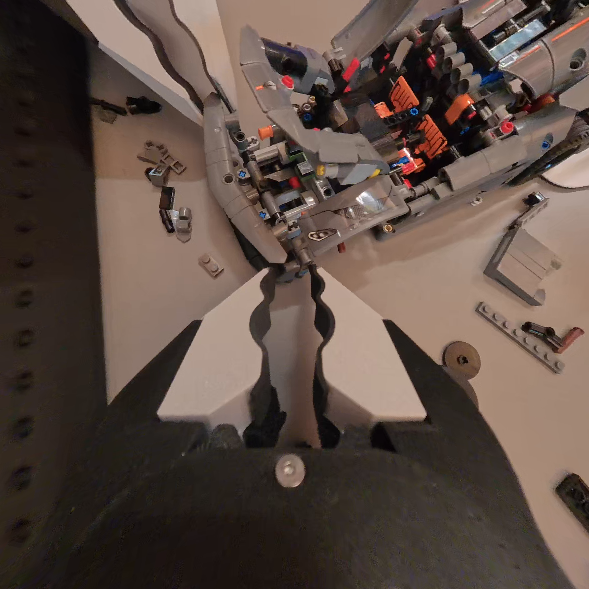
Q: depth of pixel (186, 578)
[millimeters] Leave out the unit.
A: 38
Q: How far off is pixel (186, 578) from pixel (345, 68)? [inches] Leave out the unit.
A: 8.7
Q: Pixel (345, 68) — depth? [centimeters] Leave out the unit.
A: 15.7
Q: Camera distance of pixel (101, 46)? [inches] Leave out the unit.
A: 5.1
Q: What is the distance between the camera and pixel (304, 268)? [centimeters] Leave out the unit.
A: 14.7
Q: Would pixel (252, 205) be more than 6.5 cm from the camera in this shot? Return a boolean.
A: true
